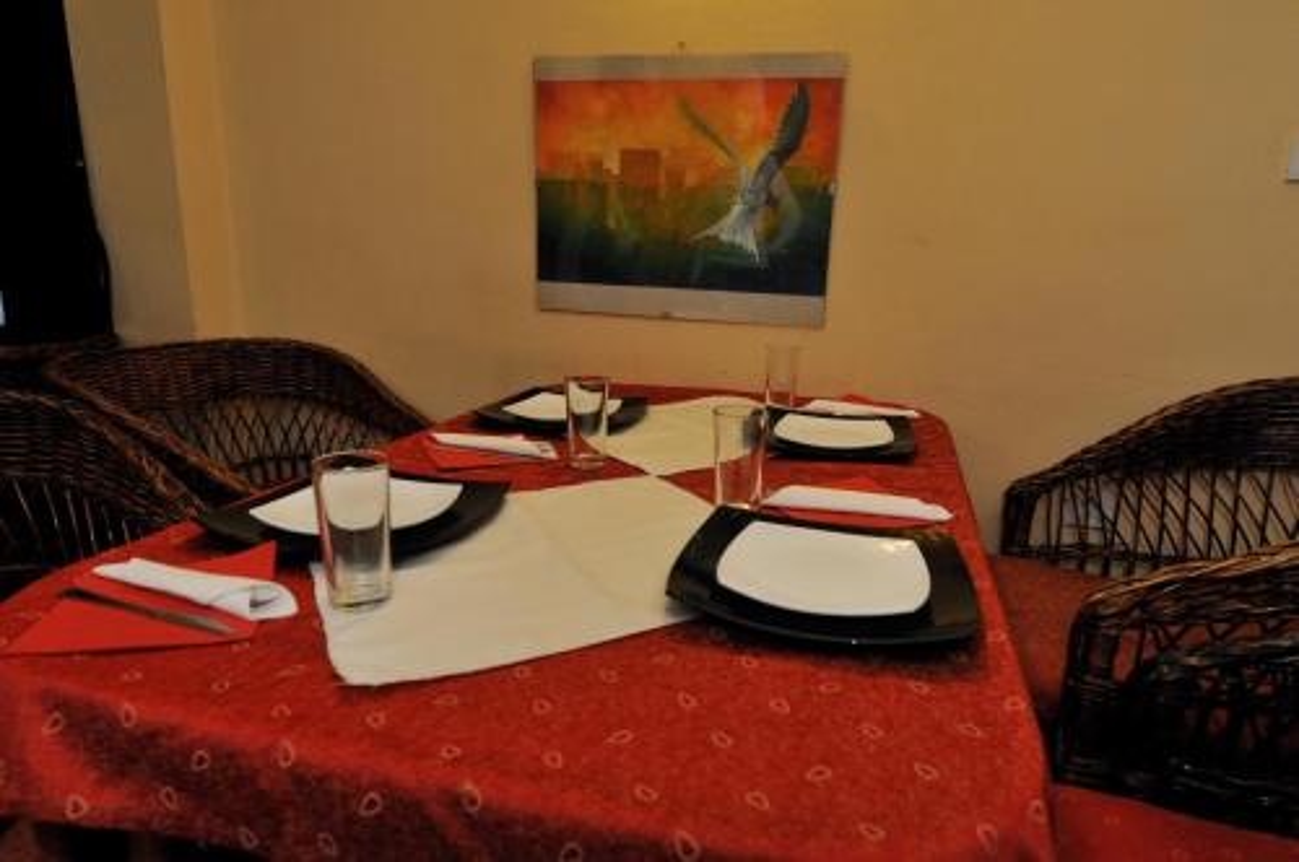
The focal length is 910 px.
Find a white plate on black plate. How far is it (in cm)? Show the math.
Location: (409, 515)
Edges: (203, 525), (500, 507)
Size in pixels = √((500 − 203)² + (525 − 507)²) = 298 px
Actual size ≈ 30.5 cm
Distance from the camera = focal length × actual size / size in pixels = 910 × 30.5 / 298 = 93.1 cm
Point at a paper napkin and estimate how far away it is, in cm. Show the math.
Location: (856, 502)
Edges: (767, 497), (949, 512)
Size in pixels = √((949 − 767)² + (512 − 497)²) = 183 px
Actual size ≈ 20.7 cm
Distance from the camera = focal length × actual size / size in pixels = 910 × 20.7 / 183 = 102.9 cm
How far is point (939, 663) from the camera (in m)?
0.713
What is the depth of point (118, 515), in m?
1.191
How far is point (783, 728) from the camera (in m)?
0.635
